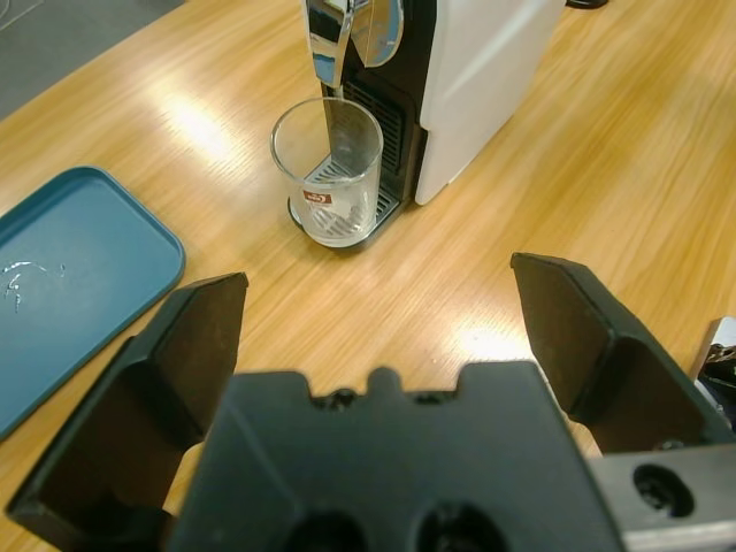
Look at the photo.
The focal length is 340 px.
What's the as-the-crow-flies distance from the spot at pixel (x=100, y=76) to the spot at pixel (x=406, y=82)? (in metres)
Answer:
Roughly 0.393 m.
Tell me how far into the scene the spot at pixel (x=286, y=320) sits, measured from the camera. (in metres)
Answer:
Roughly 0.290 m.
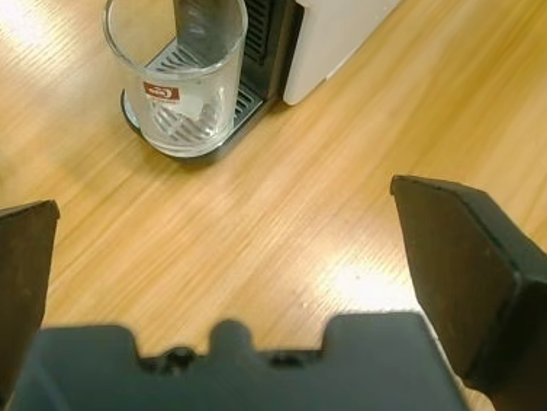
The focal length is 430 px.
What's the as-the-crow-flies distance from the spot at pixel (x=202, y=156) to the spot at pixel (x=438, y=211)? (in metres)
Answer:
Roughly 0.208 m.
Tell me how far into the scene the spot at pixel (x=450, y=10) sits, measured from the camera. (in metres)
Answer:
Roughly 0.398 m.
